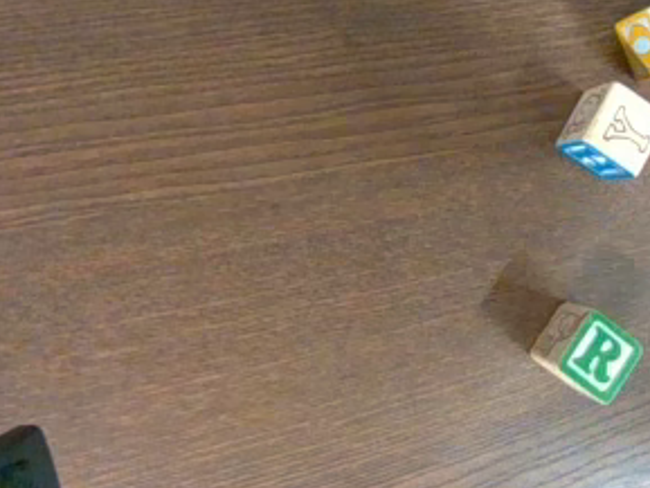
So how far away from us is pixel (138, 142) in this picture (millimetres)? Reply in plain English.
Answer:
The distance from the camera to pixel (138, 142) is 308 millimeters.
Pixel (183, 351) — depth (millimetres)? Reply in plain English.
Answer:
Pixel (183, 351) sits 312 millimeters from the camera.
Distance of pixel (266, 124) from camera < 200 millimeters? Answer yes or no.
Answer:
no
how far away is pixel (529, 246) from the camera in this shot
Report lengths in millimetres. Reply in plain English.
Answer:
Pixel (529, 246) appears at a camera distance of 324 millimeters.
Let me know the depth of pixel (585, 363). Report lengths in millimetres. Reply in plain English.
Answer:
Looking through the camera, pixel (585, 363) is about 296 millimeters away.
